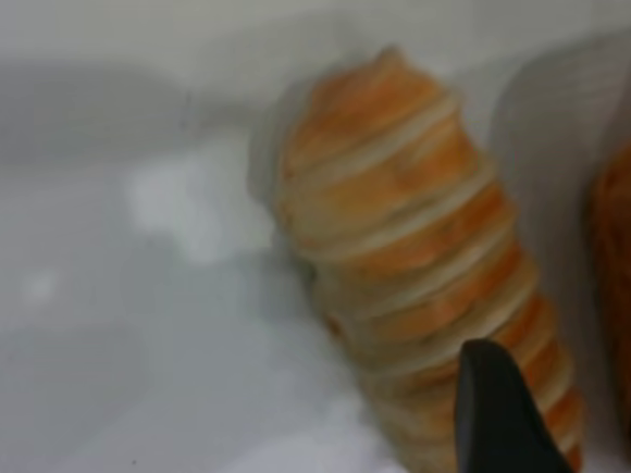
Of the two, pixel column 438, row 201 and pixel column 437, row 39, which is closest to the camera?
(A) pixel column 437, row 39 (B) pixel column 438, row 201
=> (B)
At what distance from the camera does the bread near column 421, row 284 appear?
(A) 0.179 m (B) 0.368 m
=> (A)
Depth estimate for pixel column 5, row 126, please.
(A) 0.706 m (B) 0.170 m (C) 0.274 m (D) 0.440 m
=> (B)
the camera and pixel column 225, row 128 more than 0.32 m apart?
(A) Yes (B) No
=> (B)
